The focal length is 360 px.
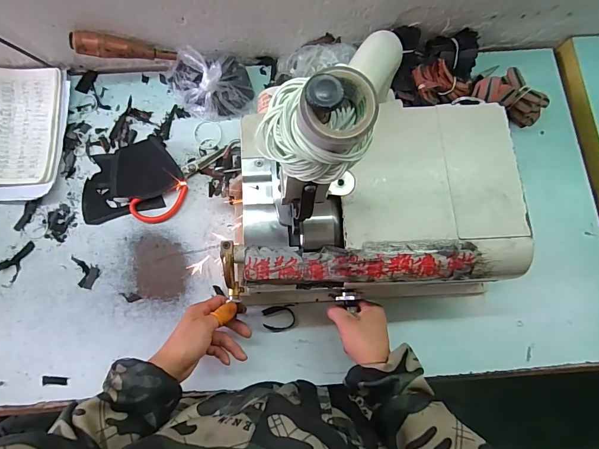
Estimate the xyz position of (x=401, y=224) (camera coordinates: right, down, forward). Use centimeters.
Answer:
(12.0, 0.0, 43.1)

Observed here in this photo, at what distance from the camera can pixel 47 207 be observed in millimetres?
542

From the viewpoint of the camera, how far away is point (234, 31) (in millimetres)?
559

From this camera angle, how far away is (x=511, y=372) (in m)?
0.544

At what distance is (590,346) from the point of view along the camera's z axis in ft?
1.824

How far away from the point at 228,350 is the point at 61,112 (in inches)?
18.66

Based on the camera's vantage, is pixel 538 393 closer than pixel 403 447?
No

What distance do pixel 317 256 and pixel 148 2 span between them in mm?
427

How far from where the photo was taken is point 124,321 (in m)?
0.516

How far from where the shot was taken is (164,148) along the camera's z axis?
1.881 feet

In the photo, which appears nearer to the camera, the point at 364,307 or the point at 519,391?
the point at 364,307

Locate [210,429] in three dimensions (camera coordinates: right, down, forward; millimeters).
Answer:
(-81, 185, 317)

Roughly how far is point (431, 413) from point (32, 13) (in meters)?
0.734

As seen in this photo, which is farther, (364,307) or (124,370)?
(364,307)

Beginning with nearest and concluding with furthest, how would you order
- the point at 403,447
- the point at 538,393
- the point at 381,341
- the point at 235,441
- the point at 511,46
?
the point at 235,441 < the point at 403,447 < the point at 381,341 < the point at 511,46 < the point at 538,393

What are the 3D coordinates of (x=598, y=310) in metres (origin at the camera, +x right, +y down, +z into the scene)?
(0.453, 0.131, 0.574)

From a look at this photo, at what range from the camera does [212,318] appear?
1.479ft

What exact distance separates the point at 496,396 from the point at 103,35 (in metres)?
1.557

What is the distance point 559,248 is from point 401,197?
0.331 m

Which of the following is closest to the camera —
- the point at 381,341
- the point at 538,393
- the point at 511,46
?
the point at 381,341

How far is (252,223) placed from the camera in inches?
16.47

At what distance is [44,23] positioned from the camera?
507mm

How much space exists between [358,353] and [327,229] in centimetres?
16.3
